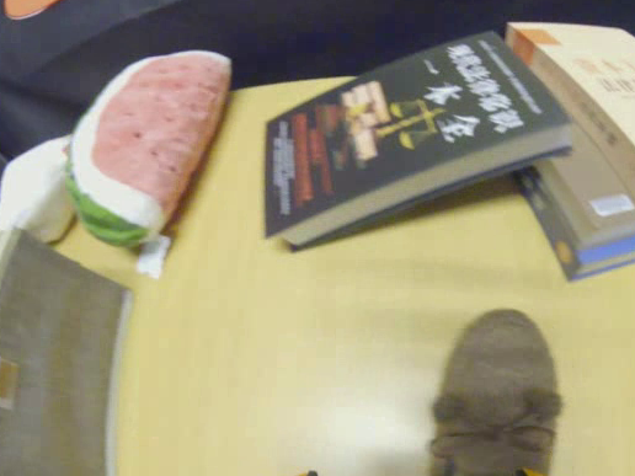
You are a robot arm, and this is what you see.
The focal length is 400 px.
the dark glossy book at pixel (410, 139) / the plush watermelon slice at pixel (151, 145) distance: 10.1 in
camera-to-plush watermelon slice at pixel (151, 145) distance: 14.7 in
the dark glossy book at pixel (410, 139) distance from viewpoint: 11.8 in
closer to camera (the pale wood-grain bench at pixel (316, 349) vs the brown suede moccasin at pixel (489, 434)): The brown suede moccasin
viewer distance to the surface at (144, 121): 14.8 in
